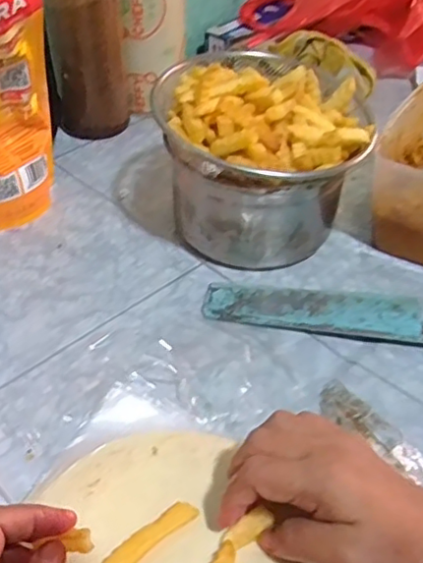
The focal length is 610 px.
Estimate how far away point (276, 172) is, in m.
0.499
